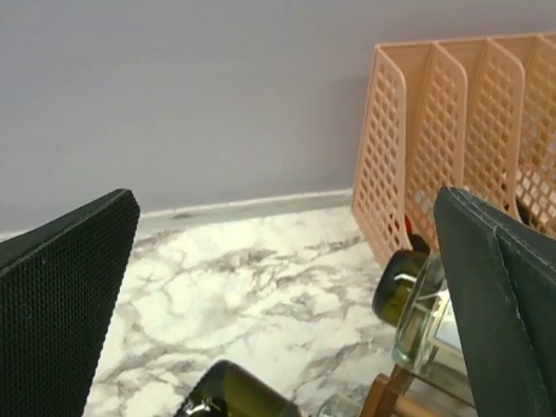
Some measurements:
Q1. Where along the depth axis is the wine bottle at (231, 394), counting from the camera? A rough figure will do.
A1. Estimated at 12 in.

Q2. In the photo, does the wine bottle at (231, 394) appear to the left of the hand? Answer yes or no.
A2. Yes.

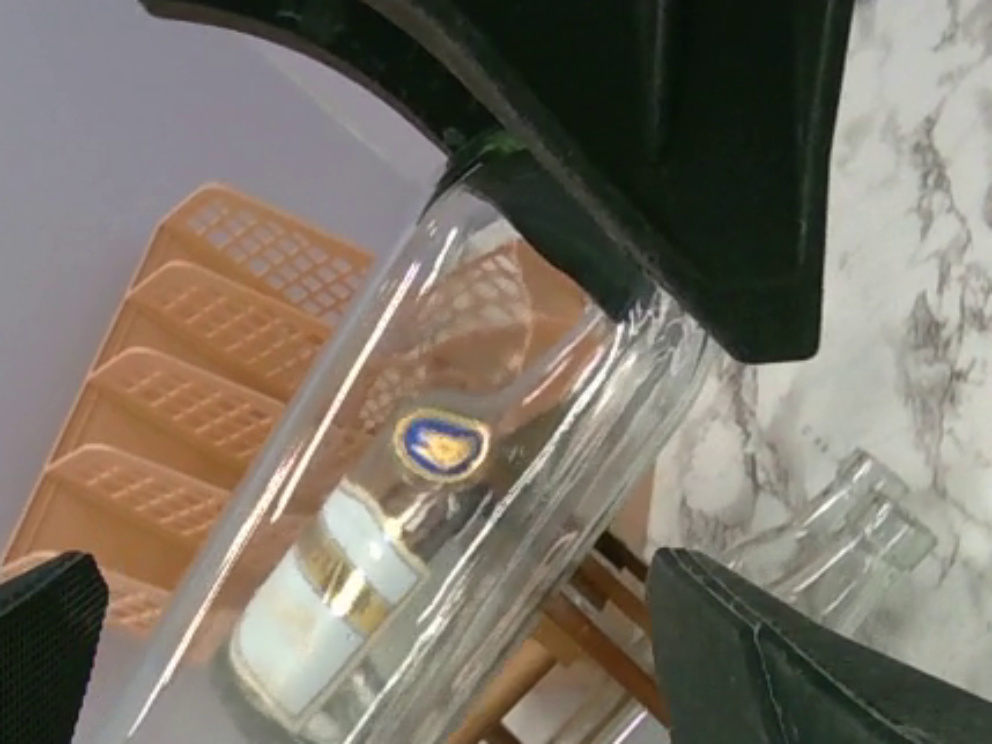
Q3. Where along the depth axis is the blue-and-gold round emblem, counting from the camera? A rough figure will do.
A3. Estimated at 6 in.

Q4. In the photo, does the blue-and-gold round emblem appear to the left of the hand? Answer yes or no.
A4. No.

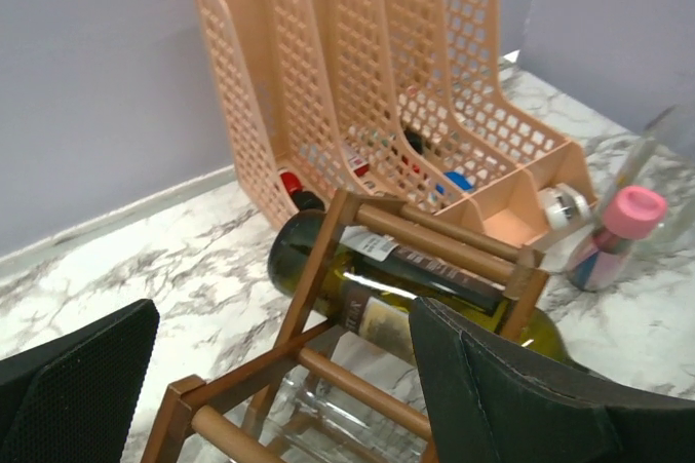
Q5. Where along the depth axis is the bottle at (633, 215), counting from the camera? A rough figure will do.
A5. Estimated at 16 in.

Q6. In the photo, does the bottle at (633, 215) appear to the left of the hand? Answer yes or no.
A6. No.

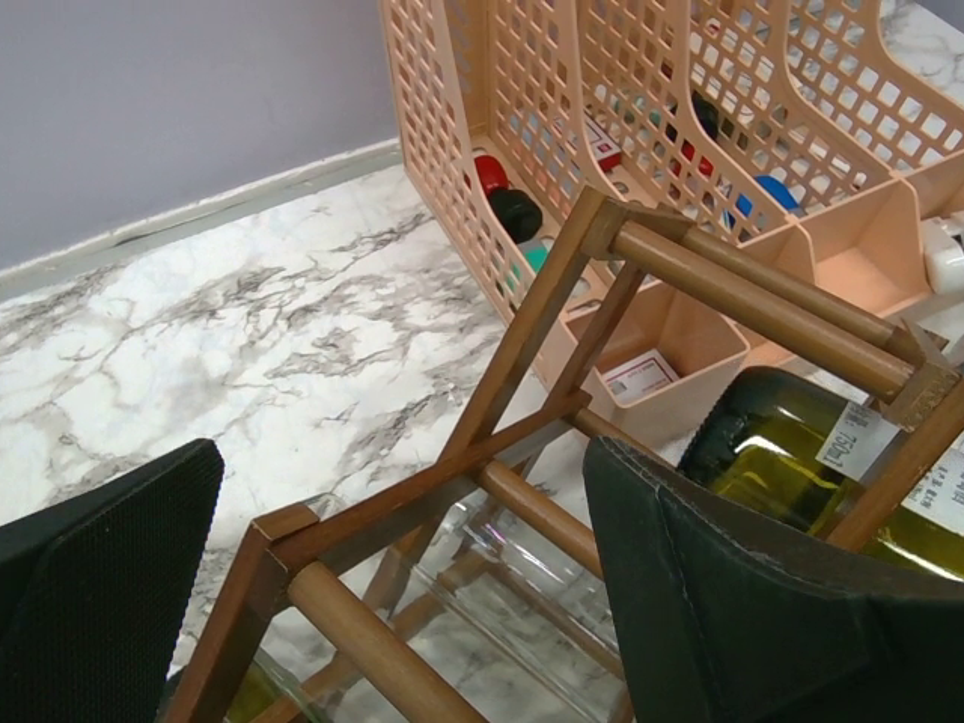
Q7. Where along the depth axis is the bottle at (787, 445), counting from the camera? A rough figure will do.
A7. Estimated at 9 in.

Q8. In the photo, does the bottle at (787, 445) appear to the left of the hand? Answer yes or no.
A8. No.

